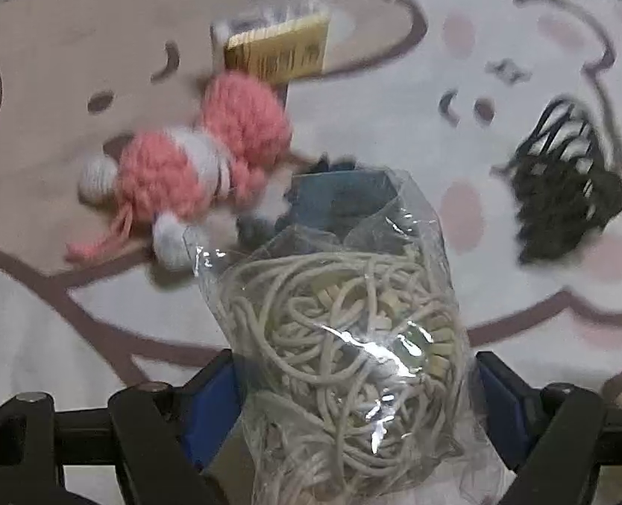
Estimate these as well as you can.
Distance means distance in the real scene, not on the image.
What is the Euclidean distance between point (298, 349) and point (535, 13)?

Around 42.5 cm, point to point.

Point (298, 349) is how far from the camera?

It's 13.9 cm away.

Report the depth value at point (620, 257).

Close to 31.2 cm.

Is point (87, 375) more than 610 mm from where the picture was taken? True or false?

False.

